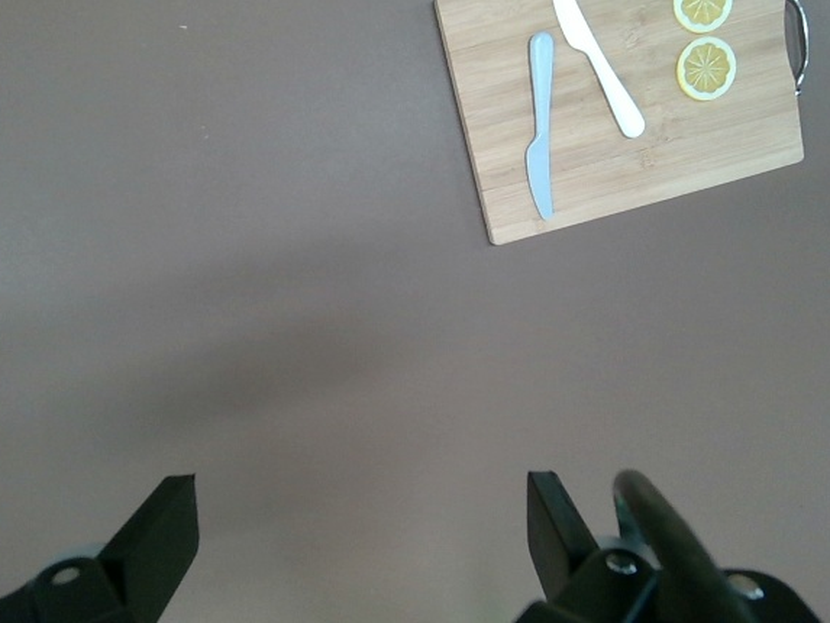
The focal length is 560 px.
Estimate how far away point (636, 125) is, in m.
0.545
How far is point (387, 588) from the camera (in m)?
0.624
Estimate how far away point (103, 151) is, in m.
0.520
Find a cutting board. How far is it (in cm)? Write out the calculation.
Location: (696, 145)
Edge pixels: (462, 120), (784, 38)
Span in the image = sqrt((784 - 462)^2 + (120 - 38)^2) = 332 px
Real span: about 32.8 cm
Distance from the camera = focal length * real span / span in the image = 560 * 32.8 / 332 = 55.3 cm
